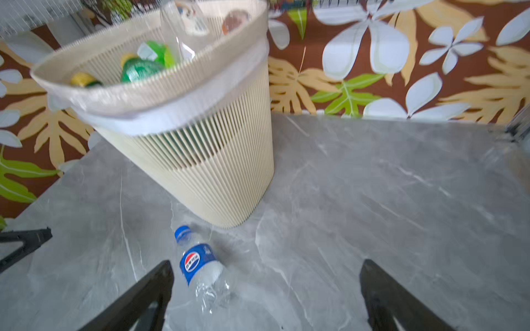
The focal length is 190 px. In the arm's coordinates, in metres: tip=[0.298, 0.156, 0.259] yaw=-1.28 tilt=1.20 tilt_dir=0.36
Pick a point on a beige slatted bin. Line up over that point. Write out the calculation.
Beige slatted bin: pixel (186, 121)
Going straight down, the gripper lands at: (291, 318)
Gap right in the image: about -0.072 m
Gap up in the image: about 0.123 m
Image right, in the arm's axes = (cos(yaw), sin(yaw)) = (cos(-1.28), sin(-1.28)) = (0.287, -0.958)
Image up, in the arm's axes = (-sin(yaw), cos(yaw)) = (0.958, 0.287)
Move = gap right * image right + gap up * image up = -0.072 * (0.287, -0.958) + 0.123 * (0.958, 0.287) = (0.097, 0.104) m
Goal = tip + move = (0.298, 0.156) + (0.097, 0.104) = (0.395, 0.260) m
Distance to move = sqrt(0.097^2 + 0.104^2) = 0.142 m
Lined up before the move (within 0.02 m)? 0.142 >= 0.02, so no
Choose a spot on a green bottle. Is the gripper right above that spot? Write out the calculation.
Green bottle: pixel (138, 69)
Going straight down, the gripper lands at: (291, 318)
Gap right in the image: about -0.134 m
Gap up in the image: about 0.189 m
Image right, in the arm's axes = (cos(yaw), sin(yaw)) = (cos(-1.28), sin(-1.28)) = (0.287, -0.958)
Image up, in the arm's axes = (-sin(yaw), cos(yaw)) = (0.958, 0.287)
Move = gap right * image right + gap up * image up = -0.134 * (0.287, -0.958) + 0.189 * (0.958, 0.287) = (0.143, 0.183) m
Goal = tip + move = (0.298, 0.156) + (0.143, 0.183) = (0.441, 0.339) m
Distance to move = sqrt(0.143^2 + 0.183^2) = 0.232 m
Lined up (within 0.02 m)? 0.232 >= 0.02, so no
